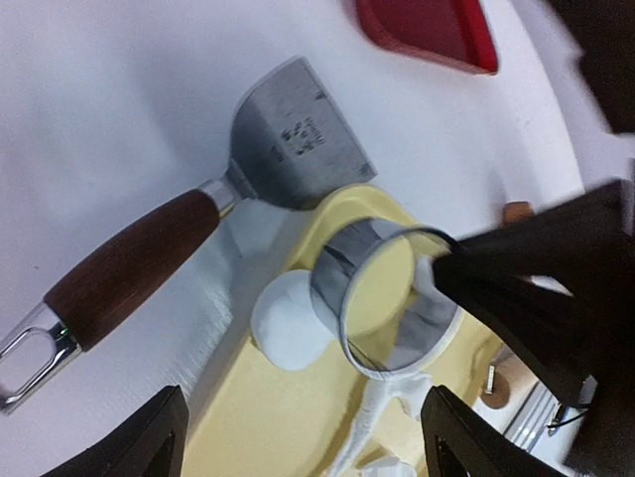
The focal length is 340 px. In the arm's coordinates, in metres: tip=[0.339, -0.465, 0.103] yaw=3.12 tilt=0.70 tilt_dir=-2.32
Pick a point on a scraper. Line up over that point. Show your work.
Scraper: pixel (299, 139)
Going straight down, the gripper lands at: (227, 336)
Error right in the picture: about 0.041 m
Error up in the picture: about 0.112 m
Picture right, in the arm's axes = (cos(yaw), sin(yaw)) = (cos(3.12), sin(3.12)) = (-1.000, 0.022)
Picture up, in the arm's axes = (-sin(yaw), cos(yaw)) = (-0.022, -1.000)
Move = error right * picture right + error up * picture up = 0.041 * (-1.000, 0.022) + 0.112 * (-0.022, -1.000) = (-0.043, -0.111) m
New position = tip + move = (0.339, -0.465) + (-0.043, -0.111) = (0.296, -0.576) m
Distance to move = sqrt((-0.043)^2 + (-0.111)^2) = 0.119 m
Lined up to begin with (within 0.02 m)? 0.119 >= 0.02, so no
